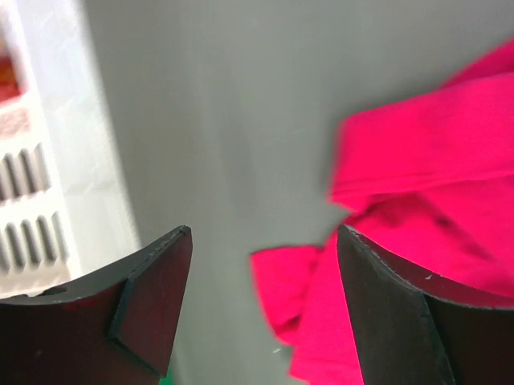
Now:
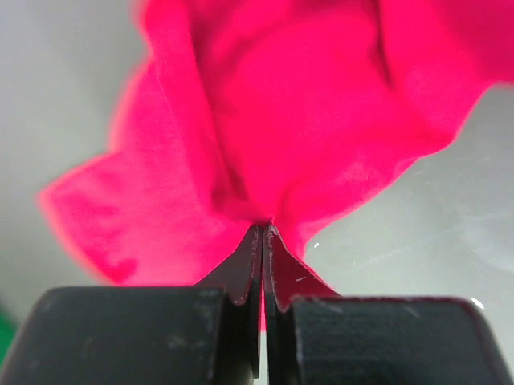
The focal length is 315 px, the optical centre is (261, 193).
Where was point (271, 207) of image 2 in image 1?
hidden
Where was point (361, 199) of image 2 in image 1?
hidden
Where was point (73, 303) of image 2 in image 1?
on the gripper
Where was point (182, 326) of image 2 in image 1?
on the gripper
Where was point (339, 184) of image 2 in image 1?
hidden
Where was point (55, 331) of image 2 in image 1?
on the gripper
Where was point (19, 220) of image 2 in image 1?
[212, 257]
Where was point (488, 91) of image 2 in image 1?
out of view
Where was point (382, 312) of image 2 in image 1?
on the gripper
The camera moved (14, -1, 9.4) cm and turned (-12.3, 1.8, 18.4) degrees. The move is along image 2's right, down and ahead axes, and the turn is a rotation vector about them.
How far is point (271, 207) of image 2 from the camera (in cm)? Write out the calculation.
Same point in image 1: hidden, so can't triangulate
Estimated depth ≈ 19.7 cm
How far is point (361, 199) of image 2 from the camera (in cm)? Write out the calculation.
Same point in image 1: hidden, so can't triangulate
Estimated depth ≈ 19.4 cm
